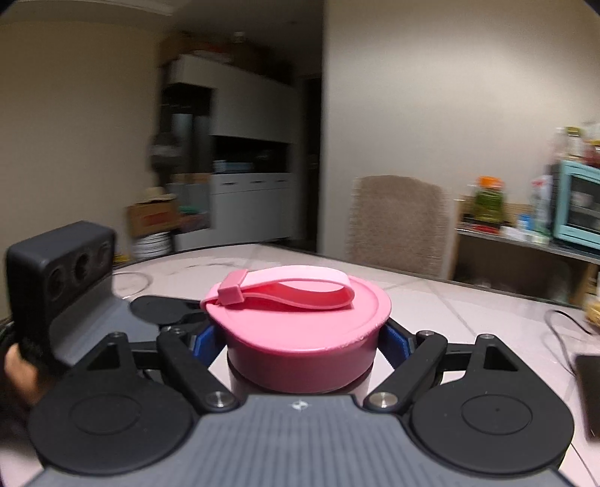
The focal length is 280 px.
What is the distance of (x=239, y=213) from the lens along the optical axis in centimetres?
257.1

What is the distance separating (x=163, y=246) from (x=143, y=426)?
2234mm

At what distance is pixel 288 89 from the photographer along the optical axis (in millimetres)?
2745

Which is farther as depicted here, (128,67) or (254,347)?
(128,67)

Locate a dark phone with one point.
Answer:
(589,389)

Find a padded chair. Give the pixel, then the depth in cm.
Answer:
(398,221), 113.5 cm

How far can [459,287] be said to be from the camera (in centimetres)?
49.7

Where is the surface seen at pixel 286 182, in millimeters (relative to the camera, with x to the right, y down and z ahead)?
(-170, -784, 3073)

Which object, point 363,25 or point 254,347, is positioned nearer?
point 254,347

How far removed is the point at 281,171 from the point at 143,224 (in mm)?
1728

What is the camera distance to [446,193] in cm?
103.0

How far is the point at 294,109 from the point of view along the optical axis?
2914 millimetres

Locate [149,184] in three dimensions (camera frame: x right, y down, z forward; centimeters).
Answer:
(-129.8, -58.2, 209.1)

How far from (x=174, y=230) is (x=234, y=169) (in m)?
0.921

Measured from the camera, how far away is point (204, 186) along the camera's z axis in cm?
228.8

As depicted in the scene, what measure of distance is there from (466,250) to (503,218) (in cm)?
21.8

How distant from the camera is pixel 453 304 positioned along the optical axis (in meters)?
0.423

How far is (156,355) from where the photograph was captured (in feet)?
0.293

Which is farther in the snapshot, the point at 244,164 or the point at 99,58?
the point at 244,164

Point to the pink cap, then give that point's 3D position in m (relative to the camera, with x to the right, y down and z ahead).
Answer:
(300, 336), at (-0.001, 0.034, 0.109)
